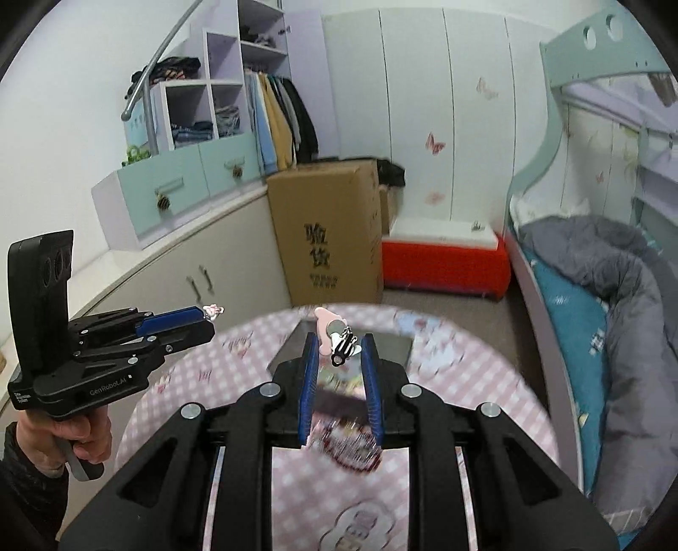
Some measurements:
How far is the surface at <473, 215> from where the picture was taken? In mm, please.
It's roughly 1507 millimetres from the lens.
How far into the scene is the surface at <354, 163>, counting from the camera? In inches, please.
45 inches, roughly.
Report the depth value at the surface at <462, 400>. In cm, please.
About 26 centimetres.
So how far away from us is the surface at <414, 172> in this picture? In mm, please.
The depth is 1510 millimetres.
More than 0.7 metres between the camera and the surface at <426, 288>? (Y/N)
Y
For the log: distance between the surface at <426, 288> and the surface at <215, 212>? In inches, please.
It's about 48 inches.
